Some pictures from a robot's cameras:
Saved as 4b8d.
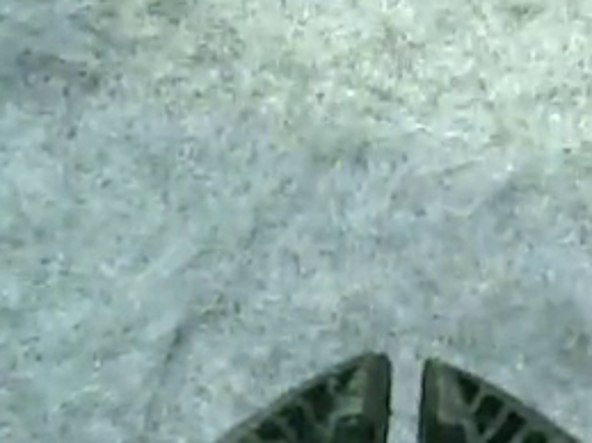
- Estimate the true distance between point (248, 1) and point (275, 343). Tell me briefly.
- About 6.8 cm, straight-line.
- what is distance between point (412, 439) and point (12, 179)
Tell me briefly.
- ~8.7 cm
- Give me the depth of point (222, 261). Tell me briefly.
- 18.3 cm or so.
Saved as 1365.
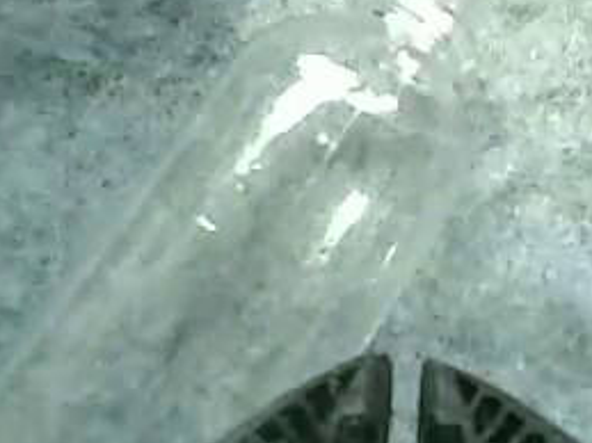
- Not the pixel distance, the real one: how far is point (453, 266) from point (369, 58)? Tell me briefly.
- Approximately 4.2 cm.
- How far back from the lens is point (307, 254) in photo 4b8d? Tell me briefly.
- Roughly 18.0 cm.
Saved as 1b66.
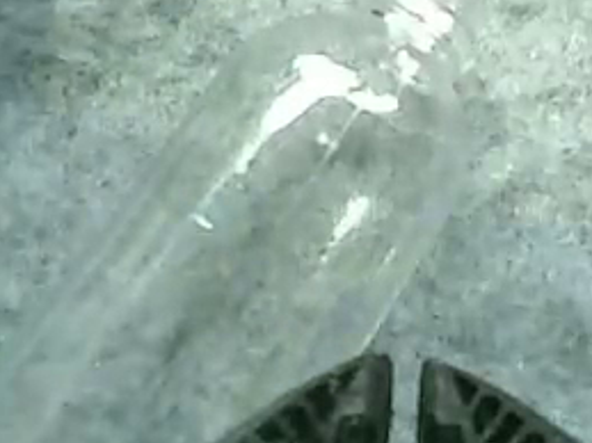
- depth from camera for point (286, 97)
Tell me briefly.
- The depth is 19.2 cm.
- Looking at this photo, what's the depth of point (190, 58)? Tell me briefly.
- 19.9 cm from the camera.
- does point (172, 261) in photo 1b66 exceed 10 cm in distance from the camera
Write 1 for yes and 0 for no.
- 1
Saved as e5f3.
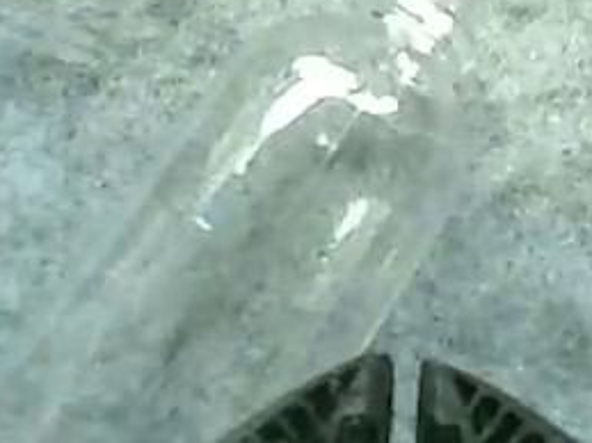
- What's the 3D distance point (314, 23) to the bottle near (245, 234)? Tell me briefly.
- About 4.3 cm apart.
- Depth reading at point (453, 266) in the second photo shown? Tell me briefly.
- The camera is 17.3 cm from point (453, 266) in the second photo shown.
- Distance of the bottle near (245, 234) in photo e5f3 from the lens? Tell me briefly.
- 18.4 cm or so.
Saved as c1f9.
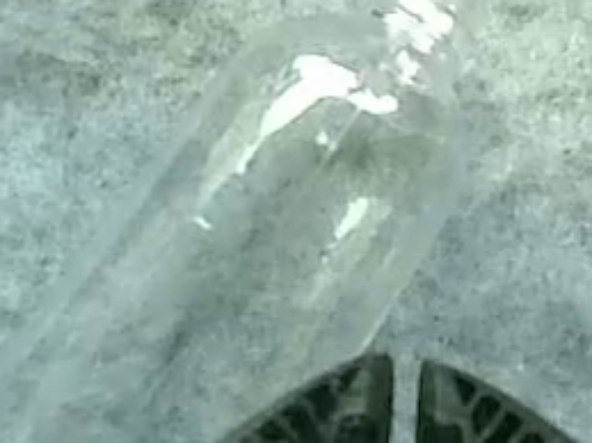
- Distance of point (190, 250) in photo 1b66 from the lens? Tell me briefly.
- 18.6 cm or so.
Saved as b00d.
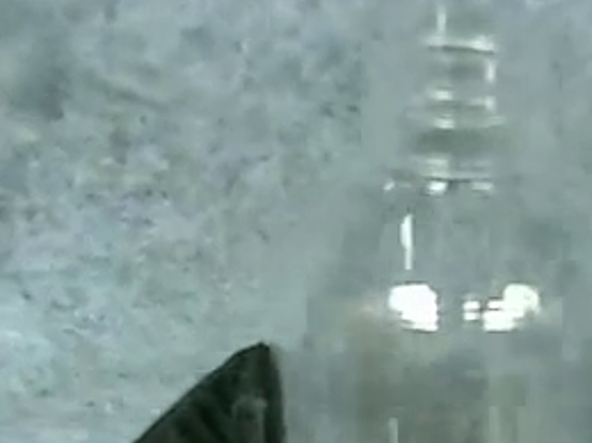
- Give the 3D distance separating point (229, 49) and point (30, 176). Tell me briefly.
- Just about 2.7 cm.
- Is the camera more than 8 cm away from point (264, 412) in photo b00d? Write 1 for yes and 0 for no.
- 1
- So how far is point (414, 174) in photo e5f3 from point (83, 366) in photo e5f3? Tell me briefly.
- About 6.4 cm, straight-line.
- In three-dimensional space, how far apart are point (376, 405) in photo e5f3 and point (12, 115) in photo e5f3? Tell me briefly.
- roughly 11.1 cm
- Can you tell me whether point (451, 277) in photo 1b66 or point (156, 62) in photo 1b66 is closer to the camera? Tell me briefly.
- point (451, 277) in photo 1b66
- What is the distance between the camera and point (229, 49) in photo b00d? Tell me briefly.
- Its depth is about 10.6 cm.
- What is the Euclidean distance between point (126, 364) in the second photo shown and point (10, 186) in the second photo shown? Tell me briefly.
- approx 4.2 cm
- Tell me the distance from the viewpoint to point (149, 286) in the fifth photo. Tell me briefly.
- Looks like 18.5 cm.
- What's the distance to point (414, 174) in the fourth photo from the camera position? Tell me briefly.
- About 18.1 cm from the camera.
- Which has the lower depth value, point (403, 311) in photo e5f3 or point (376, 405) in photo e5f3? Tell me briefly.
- Point (376, 405) in photo e5f3, it seems.
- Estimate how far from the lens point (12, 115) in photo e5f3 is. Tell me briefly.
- 20.3 cm or so.
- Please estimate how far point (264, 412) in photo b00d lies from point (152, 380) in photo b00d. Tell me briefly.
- Close to 2.3 cm.
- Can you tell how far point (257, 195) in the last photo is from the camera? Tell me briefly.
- Around 11.7 cm.
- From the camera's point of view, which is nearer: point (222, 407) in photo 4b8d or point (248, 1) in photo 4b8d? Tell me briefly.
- Point (222, 407) in photo 4b8d.
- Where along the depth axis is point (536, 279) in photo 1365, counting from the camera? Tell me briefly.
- 16.9 cm.
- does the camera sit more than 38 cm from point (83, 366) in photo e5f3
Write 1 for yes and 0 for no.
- 0
